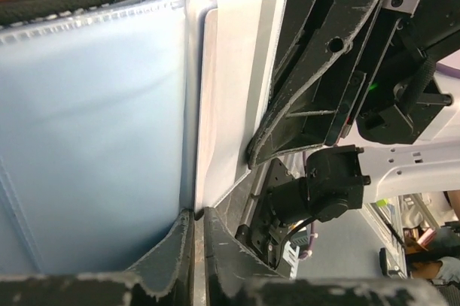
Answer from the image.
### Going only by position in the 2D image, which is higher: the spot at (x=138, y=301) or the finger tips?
the finger tips

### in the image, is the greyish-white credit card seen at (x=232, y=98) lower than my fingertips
no

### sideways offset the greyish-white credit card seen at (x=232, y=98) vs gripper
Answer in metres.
right by 0.013

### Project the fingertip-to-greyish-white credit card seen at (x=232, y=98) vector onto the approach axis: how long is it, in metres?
0.025

